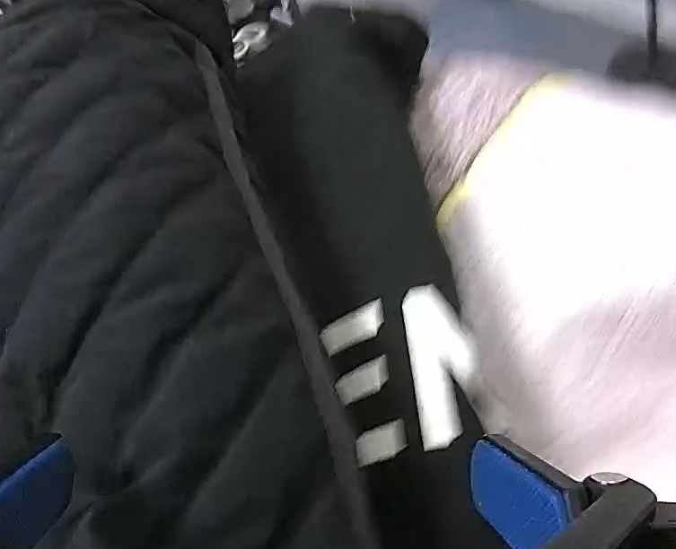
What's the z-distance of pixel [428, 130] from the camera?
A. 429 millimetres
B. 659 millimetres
A
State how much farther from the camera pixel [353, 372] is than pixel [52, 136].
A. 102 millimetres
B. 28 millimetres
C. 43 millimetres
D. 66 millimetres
C
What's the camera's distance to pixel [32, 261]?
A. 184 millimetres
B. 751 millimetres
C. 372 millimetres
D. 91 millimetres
A
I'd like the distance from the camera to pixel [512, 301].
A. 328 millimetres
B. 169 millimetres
A
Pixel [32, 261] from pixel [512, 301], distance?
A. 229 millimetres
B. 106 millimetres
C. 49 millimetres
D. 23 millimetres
A
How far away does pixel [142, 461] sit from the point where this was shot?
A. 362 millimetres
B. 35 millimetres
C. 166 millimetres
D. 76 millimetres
C
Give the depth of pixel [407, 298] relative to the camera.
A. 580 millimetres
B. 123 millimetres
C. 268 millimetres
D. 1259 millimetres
C
